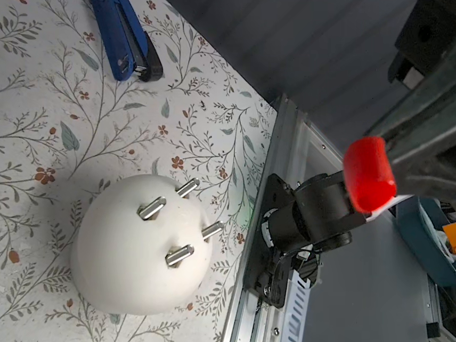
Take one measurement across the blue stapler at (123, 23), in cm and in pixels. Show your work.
True size ≈ 5.3 cm
Edges: (99, 33), (137, 18)
Size in the image = √((137 − 99)² + (33 − 18)²) = 41 px
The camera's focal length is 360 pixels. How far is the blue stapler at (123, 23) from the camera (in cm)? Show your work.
Depth = focal length × true size / size in the image = 360 × 5.3 / 41 = 46.5 cm
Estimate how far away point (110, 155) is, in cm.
41.1
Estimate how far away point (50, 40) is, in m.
0.414
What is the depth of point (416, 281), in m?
0.820
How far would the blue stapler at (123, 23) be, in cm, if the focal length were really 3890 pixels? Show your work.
Depth = focal length × true size / size in the image = 3890 × 5.3 / 41 = 502.9 cm
